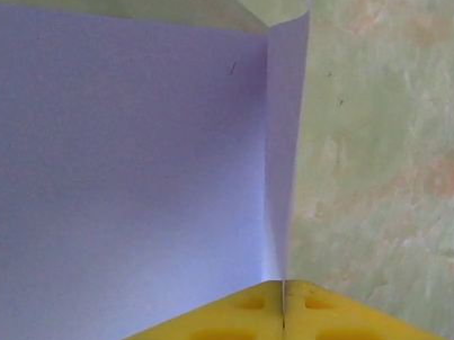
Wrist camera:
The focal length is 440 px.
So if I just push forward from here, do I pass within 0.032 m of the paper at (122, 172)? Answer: No
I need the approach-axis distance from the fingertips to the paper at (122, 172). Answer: 0.031 m
